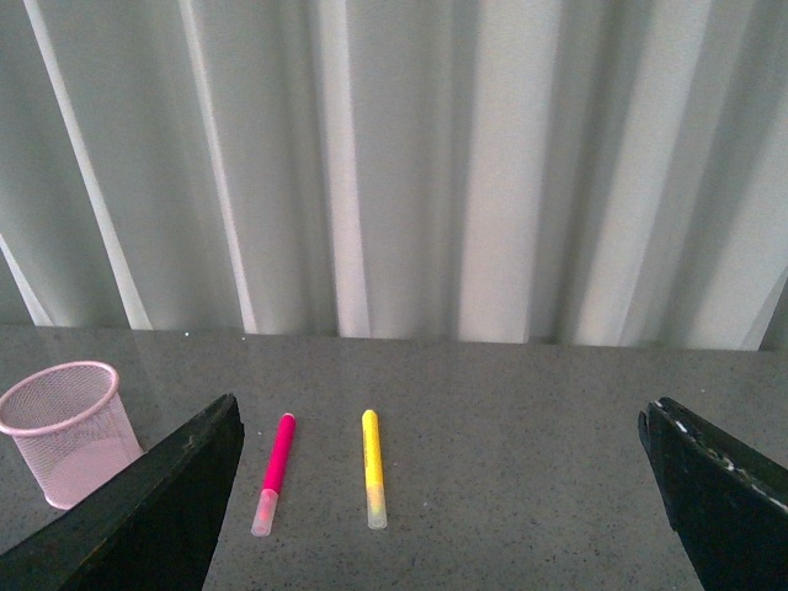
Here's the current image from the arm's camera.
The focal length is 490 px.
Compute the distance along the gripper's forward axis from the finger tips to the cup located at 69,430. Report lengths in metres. 0.198 metres along the approach axis.
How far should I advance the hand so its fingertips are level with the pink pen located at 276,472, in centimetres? Roughly 23.1 centimetres ahead of the tips.
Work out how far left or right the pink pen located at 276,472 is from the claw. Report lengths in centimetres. That's 11.6 centimetres to the left.
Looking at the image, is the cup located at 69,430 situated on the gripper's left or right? For the cup located at 69,430, it's left.
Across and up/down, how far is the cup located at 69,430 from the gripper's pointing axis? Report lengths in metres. Shift 0.259 metres to the left and 0.204 metres down.
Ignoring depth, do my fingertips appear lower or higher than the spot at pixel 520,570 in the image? In the image, the fingertips appear higher than the spot at pixel 520,570.
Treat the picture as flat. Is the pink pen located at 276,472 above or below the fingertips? In the picture, the pink pen located at 276,472 is below the fingertips.
